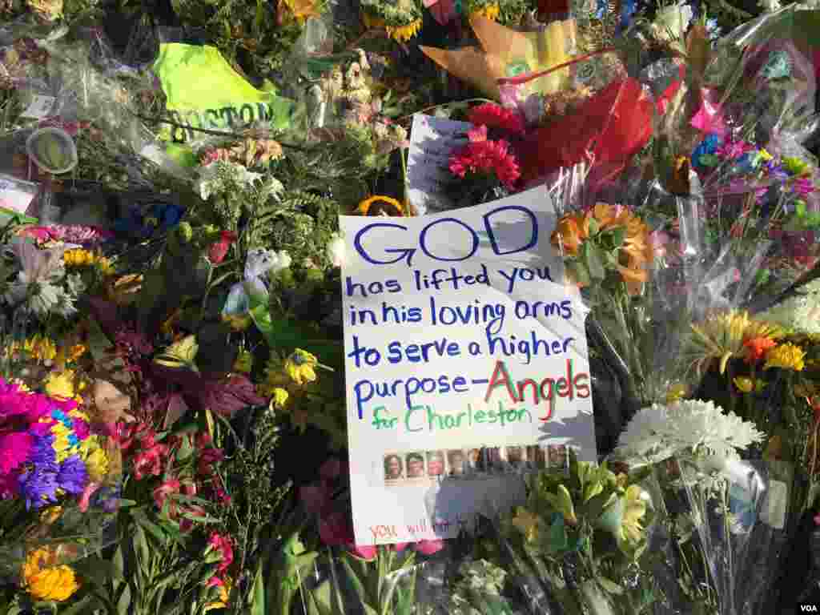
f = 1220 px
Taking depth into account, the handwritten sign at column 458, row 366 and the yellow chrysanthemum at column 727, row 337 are 0.3 metres apart.
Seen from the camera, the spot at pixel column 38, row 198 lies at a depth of 1.7 metres.
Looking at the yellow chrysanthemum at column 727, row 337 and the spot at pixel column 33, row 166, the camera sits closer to the yellow chrysanthemum at column 727, row 337.
